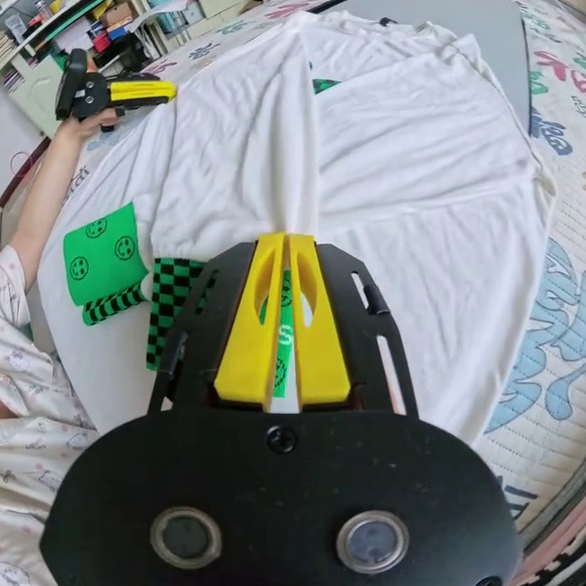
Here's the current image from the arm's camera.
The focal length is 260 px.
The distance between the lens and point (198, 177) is 32.6 centimeters.
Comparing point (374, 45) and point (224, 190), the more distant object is point (374, 45).
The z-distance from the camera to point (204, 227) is 29.0 centimeters.
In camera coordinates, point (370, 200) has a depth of 27.2 centimeters.
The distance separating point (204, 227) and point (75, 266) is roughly 21.0 centimeters.
